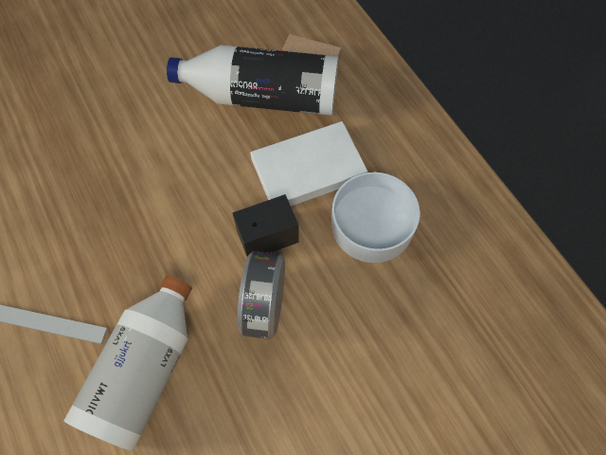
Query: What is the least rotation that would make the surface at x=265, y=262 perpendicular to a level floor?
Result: about 59 deg
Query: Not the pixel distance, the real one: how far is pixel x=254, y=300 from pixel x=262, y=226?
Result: about 96 mm
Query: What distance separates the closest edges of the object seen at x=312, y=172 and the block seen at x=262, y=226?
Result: about 7 mm
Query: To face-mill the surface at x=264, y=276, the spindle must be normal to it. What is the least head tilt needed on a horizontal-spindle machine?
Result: about 83 deg
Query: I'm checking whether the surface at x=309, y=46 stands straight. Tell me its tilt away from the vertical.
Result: about 90 deg
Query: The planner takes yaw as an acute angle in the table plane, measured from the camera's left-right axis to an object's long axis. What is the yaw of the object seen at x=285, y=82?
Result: about 7 deg
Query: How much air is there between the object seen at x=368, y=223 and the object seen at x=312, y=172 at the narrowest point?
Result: about 9 mm
